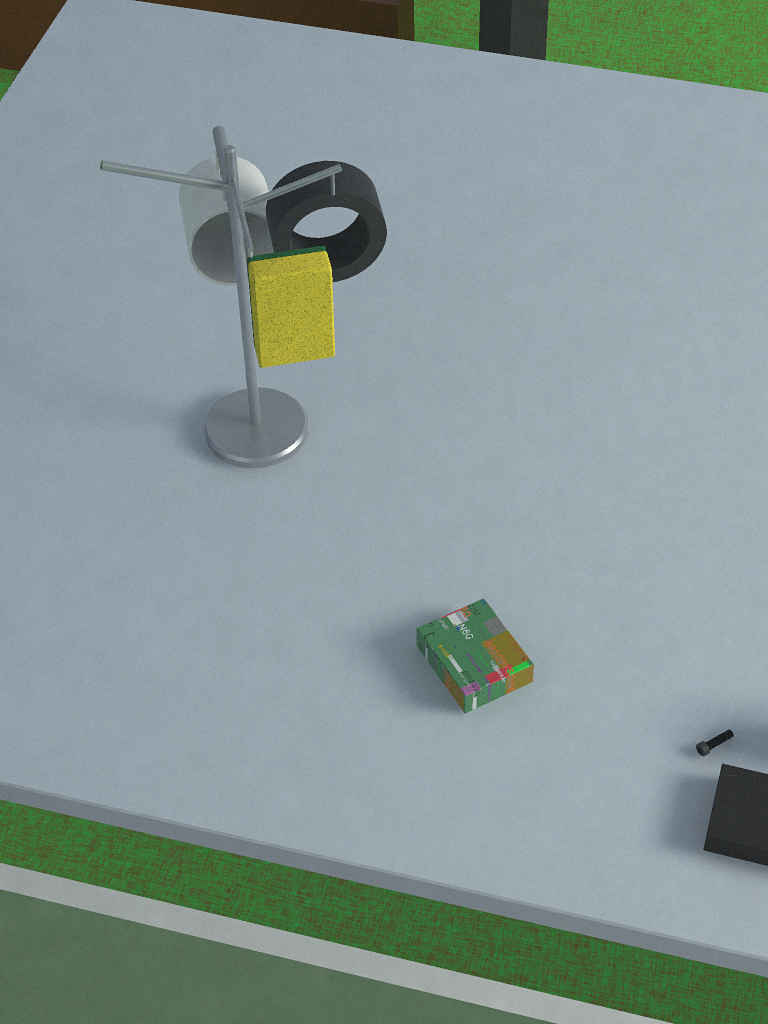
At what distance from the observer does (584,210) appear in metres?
2.174

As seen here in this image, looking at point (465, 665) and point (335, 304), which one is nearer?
point (465, 665)

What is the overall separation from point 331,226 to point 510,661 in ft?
2.169

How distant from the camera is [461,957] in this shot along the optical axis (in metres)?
2.600

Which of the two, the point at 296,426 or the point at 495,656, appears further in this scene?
the point at 296,426

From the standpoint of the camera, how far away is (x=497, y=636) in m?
1.737

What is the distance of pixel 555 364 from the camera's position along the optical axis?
2.009m

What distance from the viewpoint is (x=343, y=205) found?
5.755 ft

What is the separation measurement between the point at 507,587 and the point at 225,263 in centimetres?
42.4

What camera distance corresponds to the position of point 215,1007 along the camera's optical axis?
1.407m

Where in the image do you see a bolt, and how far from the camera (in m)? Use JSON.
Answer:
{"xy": [714, 742], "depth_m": 1.679}

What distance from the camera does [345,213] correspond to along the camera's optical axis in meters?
2.178

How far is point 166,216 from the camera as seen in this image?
2179 mm

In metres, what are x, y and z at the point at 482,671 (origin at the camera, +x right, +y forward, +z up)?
(0.088, 1.711, -0.143)

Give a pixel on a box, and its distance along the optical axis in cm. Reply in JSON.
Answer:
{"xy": [474, 655], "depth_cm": 172.3}

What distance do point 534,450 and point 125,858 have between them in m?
1.090

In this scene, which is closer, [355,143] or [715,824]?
[715,824]

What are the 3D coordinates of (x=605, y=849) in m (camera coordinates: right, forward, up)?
(0.188, 1.620, -0.286)

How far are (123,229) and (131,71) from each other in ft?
0.986
